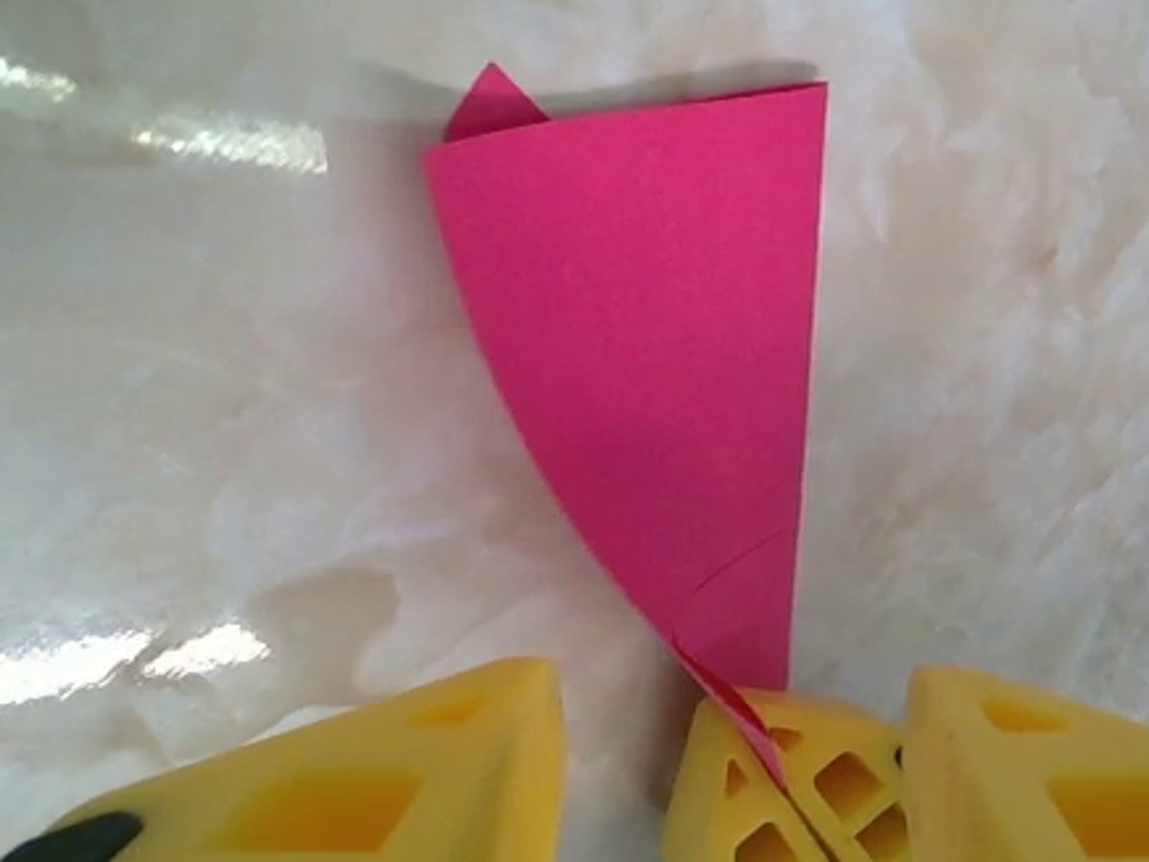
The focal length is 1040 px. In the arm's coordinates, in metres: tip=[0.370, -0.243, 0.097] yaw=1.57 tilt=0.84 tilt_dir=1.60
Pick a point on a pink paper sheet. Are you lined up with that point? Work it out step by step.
Pink paper sheet: pixel (631, 246)
Where the gripper would land, going straight down: (302, 415)
Gap right in the picture ≈ 0.058 m
Gap up in the picture ≈ 0.011 m
Picture right, in the arm's axes = (cos(yaw), sin(yaw)) = (cos(1.57), sin(1.57)) = (0.001, 1.000)
Picture up, in the arm's axes = (-sin(yaw), cos(yaw)) = (-1.000, 0.001)
Move = gap right × picture right + gap up × picture up = 0.058 × (0.001, 1.000) + 0.011 × (-1.000, 0.001) = (-0.011, 0.058) m
Target = tip + move = (0.370, -0.243) + (-0.011, 0.058) = (0.359, -0.185) m
Length of the move = √((-0.011)² + 0.058²) = 0.059 m
Lined up (within 0.02 m)? 0.059 ≥ 0.02, so no
